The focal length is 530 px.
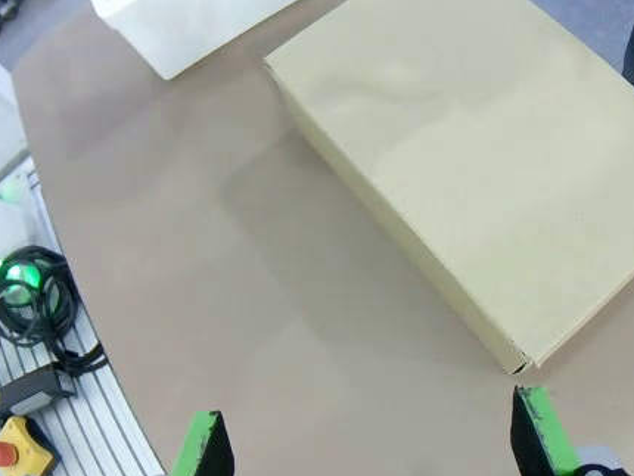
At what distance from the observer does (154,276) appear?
0.557 meters

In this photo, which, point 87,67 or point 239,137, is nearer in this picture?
point 239,137

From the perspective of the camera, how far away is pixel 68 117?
2.233 feet

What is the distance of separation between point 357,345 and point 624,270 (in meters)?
0.244

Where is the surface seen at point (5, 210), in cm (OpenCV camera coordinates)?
(-49.9, -4.4, 75.5)

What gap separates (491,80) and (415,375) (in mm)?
259

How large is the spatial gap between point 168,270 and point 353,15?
316 mm

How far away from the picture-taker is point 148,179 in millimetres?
602

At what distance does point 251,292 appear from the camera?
52.1 cm

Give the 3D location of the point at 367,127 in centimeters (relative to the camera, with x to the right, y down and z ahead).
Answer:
(3.9, -8.6, 41.0)

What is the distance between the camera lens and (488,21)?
414mm

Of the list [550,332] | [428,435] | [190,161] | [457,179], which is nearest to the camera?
[550,332]

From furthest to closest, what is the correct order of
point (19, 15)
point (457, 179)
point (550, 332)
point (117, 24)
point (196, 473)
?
point (19, 15), point (117, 24), point (457, 179), point (550, 332), point (196, 473)

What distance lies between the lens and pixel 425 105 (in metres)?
0.403

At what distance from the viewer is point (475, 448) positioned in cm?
42.1

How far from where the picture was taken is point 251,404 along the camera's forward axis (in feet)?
1.590

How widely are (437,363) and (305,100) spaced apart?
25.2 centimetres

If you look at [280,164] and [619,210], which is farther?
[280,164]

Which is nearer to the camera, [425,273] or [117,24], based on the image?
[425,273]

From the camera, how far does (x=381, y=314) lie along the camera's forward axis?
0.481 meters

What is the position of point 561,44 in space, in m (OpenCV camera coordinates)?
(0.199, -0.161, 0.390)

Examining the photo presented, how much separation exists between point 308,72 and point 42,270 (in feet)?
1.762

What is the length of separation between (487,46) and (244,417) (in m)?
0.395
